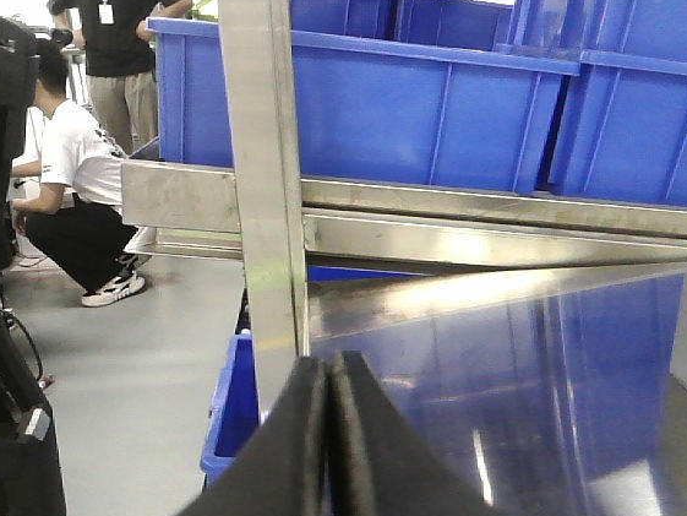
need distance the spot at pixel column 158, row 488 to the spot at pixel column 467, row 228
(in m) Answer in a sentence. Answer: That's roughly 1.290 meters.
The spot at pixel column 364, row 155: less than 0.3 meters from camera? Answer: No.
What's the 3D distance the spot at pixel column 263, row 74 to the spot at pixel column 350, row 92 (m)? Tell me briefly. Answer: About 0.143 meters, straight-line.
The spot at pixel column 263, row 74 is less than 0.29 meters from camera, true? Answer: No.
How far is the spot at pixel column 158, row 488 from me, looking through this camera (m)? Tell me briefly. Answer: 1.588 meters or so.
depth check: the spot at pixel column 86, row 173 beyond the spot at pixel column 396, row 233? Answer: Yes.
